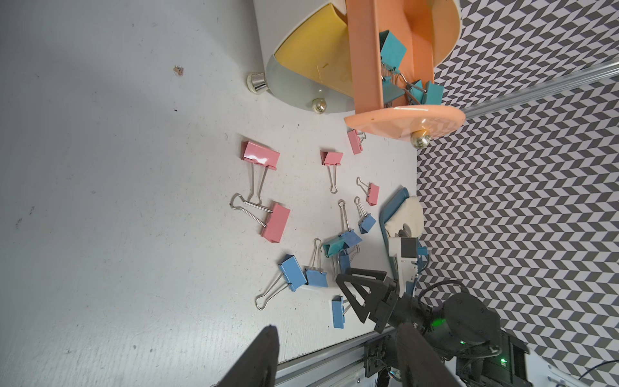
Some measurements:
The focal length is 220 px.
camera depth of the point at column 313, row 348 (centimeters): 38.8
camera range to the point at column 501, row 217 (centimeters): 72.5
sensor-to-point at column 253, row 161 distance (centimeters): 30.7
